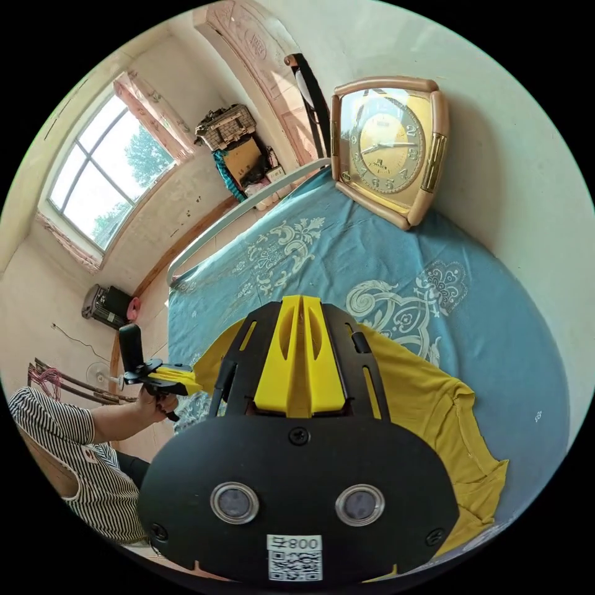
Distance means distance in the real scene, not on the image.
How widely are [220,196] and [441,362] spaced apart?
335.2 cm

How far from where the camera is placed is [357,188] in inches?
20.64

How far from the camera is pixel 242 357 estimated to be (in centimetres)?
7.4

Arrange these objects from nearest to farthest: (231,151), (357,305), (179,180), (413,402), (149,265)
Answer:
1. (413,402)
2. (357,305)
3. (231,151)
4. (179,180)
5. (149,265)

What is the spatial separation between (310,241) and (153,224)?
3412 mm

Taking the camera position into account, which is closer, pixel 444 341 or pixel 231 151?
pixel 444 341

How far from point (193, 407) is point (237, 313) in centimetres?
35.0

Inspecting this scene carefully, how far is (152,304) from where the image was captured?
8.080 feet

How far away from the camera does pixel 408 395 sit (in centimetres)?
25.9

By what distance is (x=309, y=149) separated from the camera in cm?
108.3

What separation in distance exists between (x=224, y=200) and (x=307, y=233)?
2.837 metres

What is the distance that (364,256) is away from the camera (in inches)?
17.22

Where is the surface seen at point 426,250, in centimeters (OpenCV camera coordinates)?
(32.5, -13.3, 36.3)

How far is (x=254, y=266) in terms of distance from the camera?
1.964 ft

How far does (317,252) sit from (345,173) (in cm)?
35.9

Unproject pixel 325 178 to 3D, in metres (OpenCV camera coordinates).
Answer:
(0.113, -0.551, 0.654)

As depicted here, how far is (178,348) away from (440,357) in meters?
0.826

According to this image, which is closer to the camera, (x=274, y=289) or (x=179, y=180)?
(x=274, y=289)

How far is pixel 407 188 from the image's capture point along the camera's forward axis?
1.155 ft

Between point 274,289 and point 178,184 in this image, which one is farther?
point 178,184

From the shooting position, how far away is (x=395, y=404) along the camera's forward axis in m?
0.261

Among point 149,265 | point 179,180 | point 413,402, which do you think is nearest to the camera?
point 413,402

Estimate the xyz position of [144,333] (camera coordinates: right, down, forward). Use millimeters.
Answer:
(-2615, 530, 2202)
